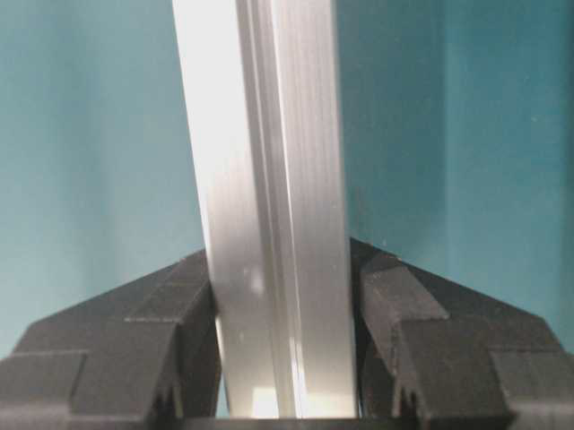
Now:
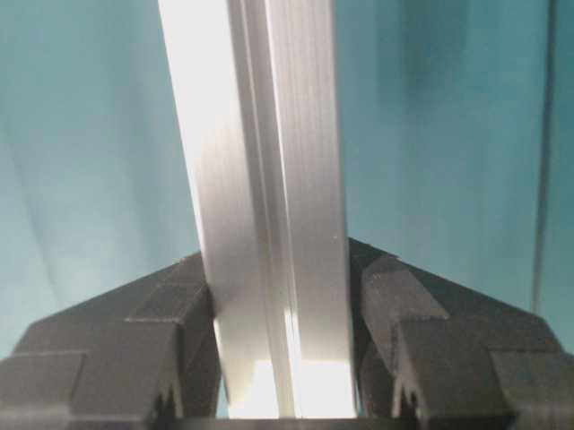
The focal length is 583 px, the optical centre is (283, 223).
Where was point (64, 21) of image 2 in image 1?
out of view
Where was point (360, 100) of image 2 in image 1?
[388, 176]
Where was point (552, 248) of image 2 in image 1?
out of view
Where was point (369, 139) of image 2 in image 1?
[398, 228]
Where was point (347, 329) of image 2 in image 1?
moved
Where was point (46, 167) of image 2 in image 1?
out of view
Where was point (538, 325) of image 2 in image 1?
on the gripper
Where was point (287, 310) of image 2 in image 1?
moved
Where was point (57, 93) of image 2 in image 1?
out of view
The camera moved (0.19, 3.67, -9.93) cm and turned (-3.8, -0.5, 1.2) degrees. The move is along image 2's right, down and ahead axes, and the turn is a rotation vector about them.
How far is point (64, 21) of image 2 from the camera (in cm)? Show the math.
Same point in image 1: out of view, so can't triangulate
Depth ≈ 34.9 cm
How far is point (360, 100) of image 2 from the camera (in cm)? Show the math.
Same point in image 1: (388, 176)
Lens distortion: small
Corrected for the turn = (388, 176) rotated by (3.8, 0.5, -1.2) degrees = (393, 134)
Disparity in y = 134 − 100 = 34 px
Pixels from centre = 134 − 223 = -89 px
Depth = (focal length × move down − pixels from centre × move ahead) / disparity = (583 × 3.67 − (-89) × (-9.93)) / 34 = (2139.61 − 883.77) / 34 = 1255.84 / 34 = 36.9 cm
